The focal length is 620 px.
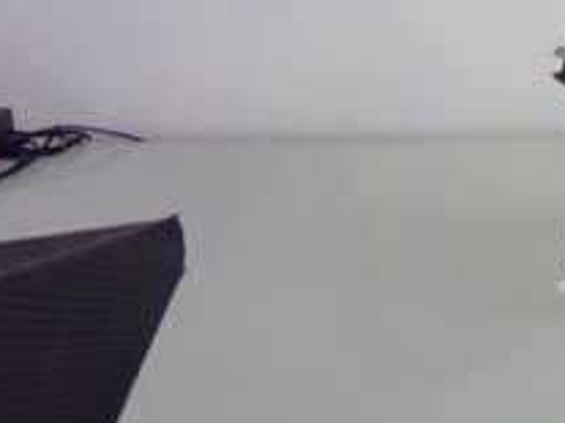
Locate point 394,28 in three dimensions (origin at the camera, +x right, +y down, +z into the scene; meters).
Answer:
(0.140, -0.229, 0.744)

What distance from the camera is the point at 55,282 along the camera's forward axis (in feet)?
0.241

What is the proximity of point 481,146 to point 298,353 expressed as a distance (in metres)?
0.457

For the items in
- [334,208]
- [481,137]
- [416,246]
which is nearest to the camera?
[416,246]

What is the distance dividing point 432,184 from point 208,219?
239 mm

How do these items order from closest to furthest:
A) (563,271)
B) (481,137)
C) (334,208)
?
(563,271) < (334,208) < (481,137)

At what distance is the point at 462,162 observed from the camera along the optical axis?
698mm

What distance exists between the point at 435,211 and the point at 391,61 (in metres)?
0.262

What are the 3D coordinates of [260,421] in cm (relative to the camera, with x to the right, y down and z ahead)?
(-1.5, 12.2, 34.6)

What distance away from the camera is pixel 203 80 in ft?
2.666

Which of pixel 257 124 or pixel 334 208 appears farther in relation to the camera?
pixel 257 124

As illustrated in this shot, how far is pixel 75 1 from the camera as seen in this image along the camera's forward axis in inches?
31.26

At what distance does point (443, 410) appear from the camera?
0.338 meters

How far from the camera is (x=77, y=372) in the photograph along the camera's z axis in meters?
0.078

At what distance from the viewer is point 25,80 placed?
85.6 centimetres

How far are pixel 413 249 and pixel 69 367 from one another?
0.467 metres

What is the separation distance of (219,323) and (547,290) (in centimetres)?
24.2

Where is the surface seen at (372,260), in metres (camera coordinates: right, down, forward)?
(0.073, 0.042, 0.509)

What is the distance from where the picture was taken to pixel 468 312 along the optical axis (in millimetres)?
425

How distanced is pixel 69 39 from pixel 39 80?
0.274 ft

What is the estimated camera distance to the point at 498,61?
742mm

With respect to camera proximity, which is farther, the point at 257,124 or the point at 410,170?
the point at 257,124

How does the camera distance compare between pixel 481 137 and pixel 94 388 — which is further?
pixel 481 137
